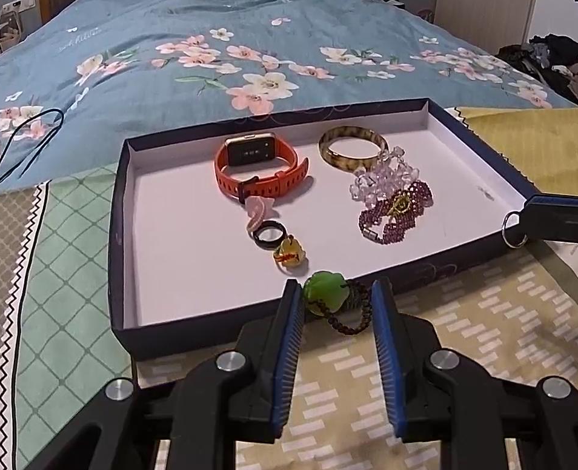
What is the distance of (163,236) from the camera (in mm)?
253

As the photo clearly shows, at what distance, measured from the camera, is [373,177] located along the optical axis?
11.33 inches

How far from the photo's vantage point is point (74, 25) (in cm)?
111.9

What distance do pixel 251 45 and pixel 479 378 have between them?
884mm

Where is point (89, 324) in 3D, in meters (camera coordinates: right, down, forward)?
(-0.122, 0.057, 0.201)

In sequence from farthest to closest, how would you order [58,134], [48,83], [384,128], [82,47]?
[82,47], [48,83], [58,134], [384,128]

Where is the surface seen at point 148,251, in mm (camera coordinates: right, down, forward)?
(-96, 13, 243)

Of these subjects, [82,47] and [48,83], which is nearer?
[48,83]

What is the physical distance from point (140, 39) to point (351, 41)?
1.815 ft

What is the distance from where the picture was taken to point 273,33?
2.981 feet

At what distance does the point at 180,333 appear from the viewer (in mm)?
178

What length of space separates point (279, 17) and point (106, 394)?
1239 millimetres

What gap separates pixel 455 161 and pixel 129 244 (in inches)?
11.36

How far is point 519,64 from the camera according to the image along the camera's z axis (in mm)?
1378

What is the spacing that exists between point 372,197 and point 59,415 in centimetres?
25.5

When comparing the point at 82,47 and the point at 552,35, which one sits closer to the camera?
the point at 82,47

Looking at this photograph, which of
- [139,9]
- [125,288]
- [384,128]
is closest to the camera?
[125,288]

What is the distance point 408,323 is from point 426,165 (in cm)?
25.0

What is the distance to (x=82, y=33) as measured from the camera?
93.9 cm

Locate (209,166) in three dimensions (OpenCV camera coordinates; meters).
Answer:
(-0.069, -0.057, 0.310)

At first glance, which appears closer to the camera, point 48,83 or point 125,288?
point 125,288

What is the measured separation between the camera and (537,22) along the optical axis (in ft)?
4.69

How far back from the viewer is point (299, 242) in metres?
0.25
